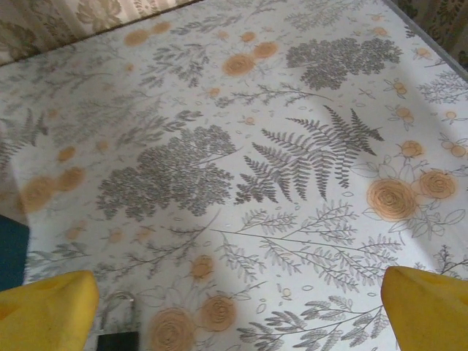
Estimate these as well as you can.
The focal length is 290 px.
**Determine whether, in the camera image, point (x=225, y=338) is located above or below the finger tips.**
below

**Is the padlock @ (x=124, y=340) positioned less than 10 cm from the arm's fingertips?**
no

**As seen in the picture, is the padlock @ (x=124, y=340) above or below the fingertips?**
below

